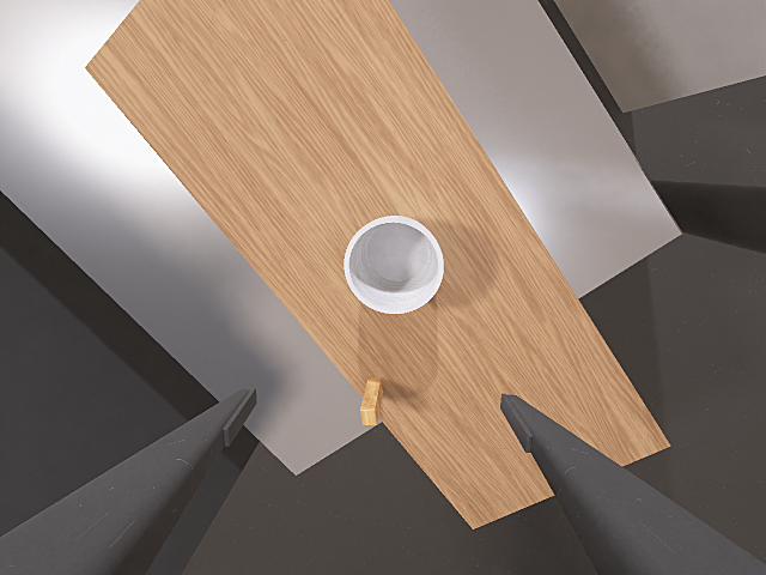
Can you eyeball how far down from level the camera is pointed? 71°
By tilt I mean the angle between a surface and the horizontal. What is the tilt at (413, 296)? 84°
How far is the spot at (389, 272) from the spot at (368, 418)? 0.148 meters
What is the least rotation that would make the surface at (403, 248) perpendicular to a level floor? 90°
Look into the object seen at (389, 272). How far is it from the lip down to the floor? 0.058 meters
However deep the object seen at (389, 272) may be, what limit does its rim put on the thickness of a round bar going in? 0.076 meters
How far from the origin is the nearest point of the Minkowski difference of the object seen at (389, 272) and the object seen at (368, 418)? 0.105 meters
